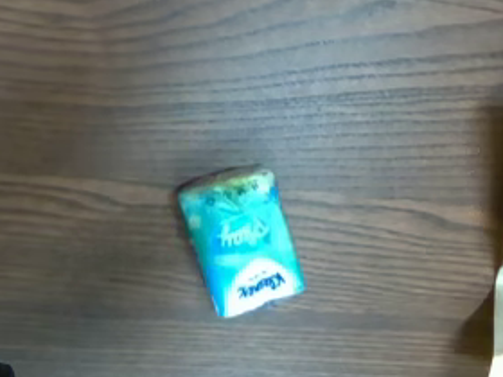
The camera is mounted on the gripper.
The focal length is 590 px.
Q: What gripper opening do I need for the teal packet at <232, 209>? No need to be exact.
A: Looks like 5 centimeters.
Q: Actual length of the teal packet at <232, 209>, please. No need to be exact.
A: Around 8 centimeters long.
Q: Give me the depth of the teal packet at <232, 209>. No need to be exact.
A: Depth: 31 centimeters.
